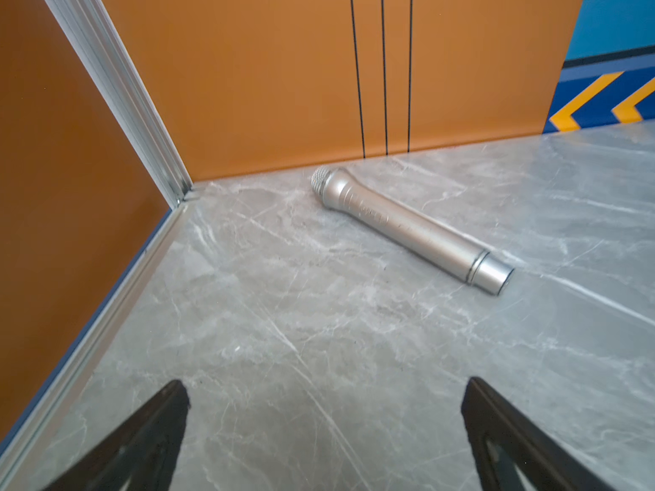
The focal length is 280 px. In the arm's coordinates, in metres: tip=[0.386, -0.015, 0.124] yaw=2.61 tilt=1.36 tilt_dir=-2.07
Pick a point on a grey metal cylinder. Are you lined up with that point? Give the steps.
Grey metal cylinder: pixel (345, 196)
Where the gripper would land if it went straight down: (354, 483)
Error right in the picture ≈ 0.010 m, after correcting for the viewing angle (in raw pixels, the point is left of the landing spot)
Error up in the picture ≈ 0.231 m
Picture right, in the arm's axes = (cos(yaw), sin(yaw)) = (cos(2.61), sin(2.61)) = (-0.862, 0.507)
Picture up, in the arm's axes = (-sin(yaw), cos(yaw)) = (-0.507, -0.862)
Move = error right × picture right + error up × picture up = 0.010 × (-0.862, 0.507) + 0.231 × (-0.507, -0.862) = (-0.126, -0.194) m
Goal = tip + move = (0.386, -0.015) + (-0.126, -0.194) = (0.260, -0.209) m
Length of the move = √((-0.126)² + (-0.194)²) = 0.231 m
Lined up (within 0.02 m)? 0.231 ≥ 0.02, so no
